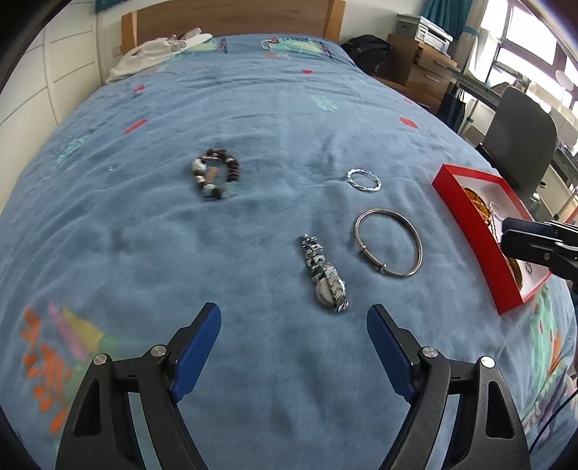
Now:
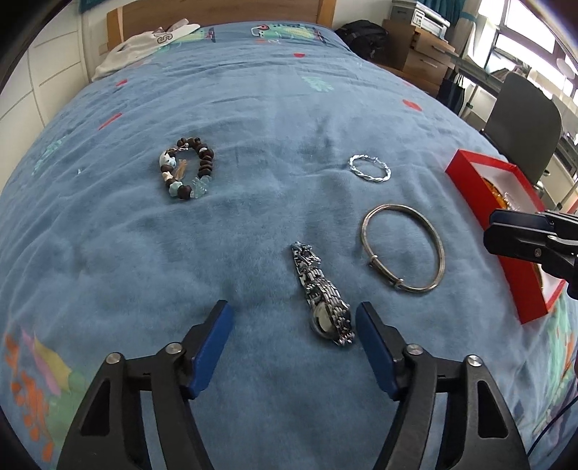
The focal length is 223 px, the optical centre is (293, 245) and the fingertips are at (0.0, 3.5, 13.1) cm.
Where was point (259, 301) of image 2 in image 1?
[275, 275]
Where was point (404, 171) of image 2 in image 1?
[393, 183]
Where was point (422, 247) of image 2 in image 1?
[404, 243]
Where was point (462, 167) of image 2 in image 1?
[446, 180]
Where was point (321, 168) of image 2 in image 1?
[325, 179]
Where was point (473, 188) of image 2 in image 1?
[455, 198]
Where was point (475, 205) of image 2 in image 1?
[455, 212]
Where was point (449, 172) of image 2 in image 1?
[434, 184]
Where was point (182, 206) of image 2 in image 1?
[214, 204]
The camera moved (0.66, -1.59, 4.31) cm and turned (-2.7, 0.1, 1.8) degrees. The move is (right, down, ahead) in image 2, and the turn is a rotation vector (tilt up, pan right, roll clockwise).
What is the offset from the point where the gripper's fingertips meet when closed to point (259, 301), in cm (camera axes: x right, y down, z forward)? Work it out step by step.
Same point in image 1: (275, 275)
Lens distortion: small
With the camera's turn undone = (275, 275) rotated by (2.7, -0.1, -1.8) degrees = (275, 265)
Shift in y = 265 - 301 = -36 px
Pixels from centre = 265 - 245 = 20 px
Depth = (focal length * move down - pixels from centre * move ahead) / shift = (223 * (-1.59) - 20 * 4.31) / (-36) = (-354.57 - 86.2) / (-36) = -440.77 / (-36) = 12.2 cm
Right of the camera = (x - centre x) * depth / focal length = (259 - 293) * 12.2 / 223 = -1.9 cm
Down from the camera = (y - centre y) * depth / focal length = (301 - 245) * 12.2 / 223 = 3.1 cm
From the fingertips = (right, down, depth) - fingertips = (-1.9, 3.1, 12.2) - (0.0, 3.5, 13.1) = (-1.9, -0.4, -0.9) cm
Between the fingers? yes
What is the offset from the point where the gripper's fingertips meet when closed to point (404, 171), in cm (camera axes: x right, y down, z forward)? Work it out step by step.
Same point in image 1: (393, 183)
Lens distortion: too large to triangulate
Depth by eye ~ 18.7 cm
Right of the camera ~ 10.8 cm
Down from the camera ~ -7.2 cm
From the fingertips = (right, down, depth) - fingertips = (10.8, -7.2, 18.7) - (0.0, 3.5, 13.1) = (10.8, -10.7, 5.6) cm
Between the fingers? no
